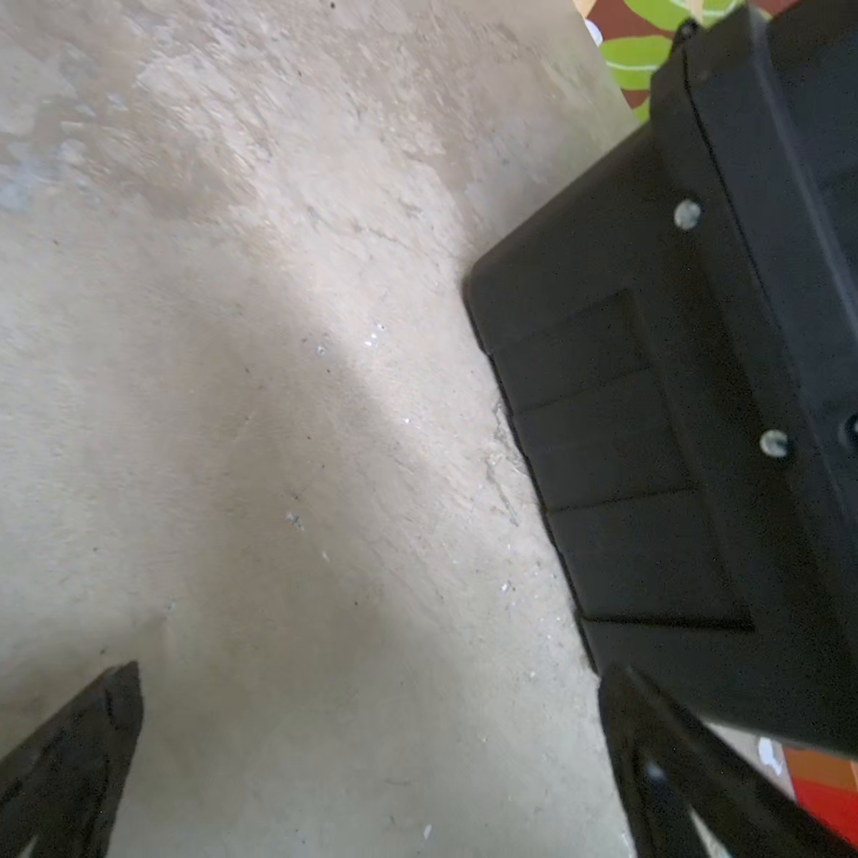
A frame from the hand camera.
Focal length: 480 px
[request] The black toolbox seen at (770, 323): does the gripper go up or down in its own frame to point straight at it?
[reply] up
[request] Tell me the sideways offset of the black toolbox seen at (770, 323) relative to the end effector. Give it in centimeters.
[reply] right by 9.8 cm
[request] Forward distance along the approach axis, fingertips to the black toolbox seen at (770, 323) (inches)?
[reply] 2.2 in
